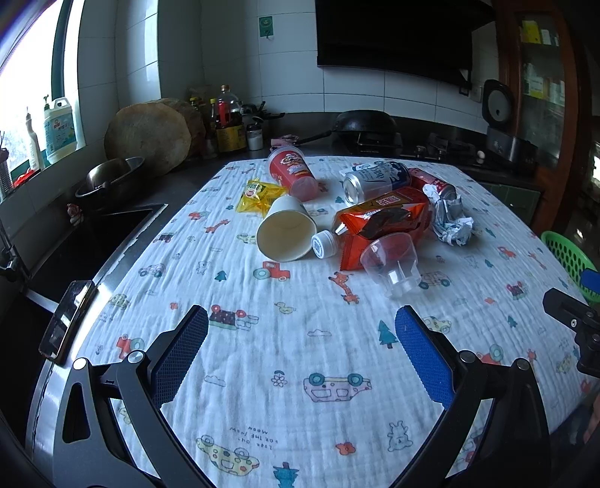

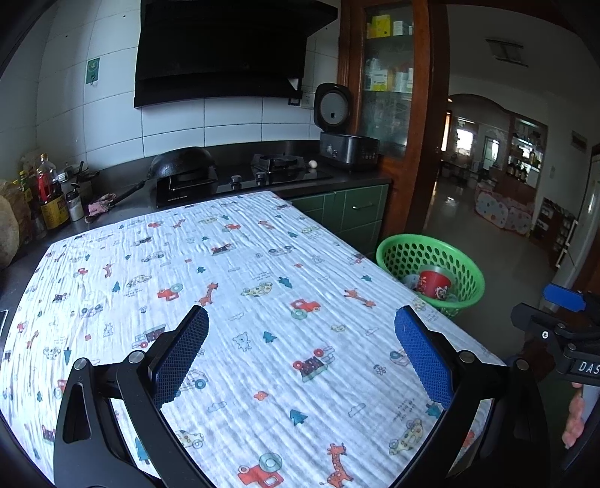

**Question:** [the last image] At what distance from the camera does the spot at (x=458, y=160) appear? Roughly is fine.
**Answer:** 4625 millimetres

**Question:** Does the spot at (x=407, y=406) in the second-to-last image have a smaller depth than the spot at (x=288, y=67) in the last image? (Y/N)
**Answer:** Y

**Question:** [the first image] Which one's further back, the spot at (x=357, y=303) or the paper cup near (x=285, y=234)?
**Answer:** the paper cup near (x=285, y=234)

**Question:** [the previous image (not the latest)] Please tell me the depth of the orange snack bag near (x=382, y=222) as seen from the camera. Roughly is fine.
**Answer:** 224 millimetres

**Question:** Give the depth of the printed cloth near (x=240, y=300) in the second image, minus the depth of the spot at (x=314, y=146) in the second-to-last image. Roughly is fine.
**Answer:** -542 millimetres

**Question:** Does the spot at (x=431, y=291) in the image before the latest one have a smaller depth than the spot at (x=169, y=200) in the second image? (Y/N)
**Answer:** Y

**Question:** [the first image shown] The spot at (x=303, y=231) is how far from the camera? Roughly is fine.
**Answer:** 279 millimetres

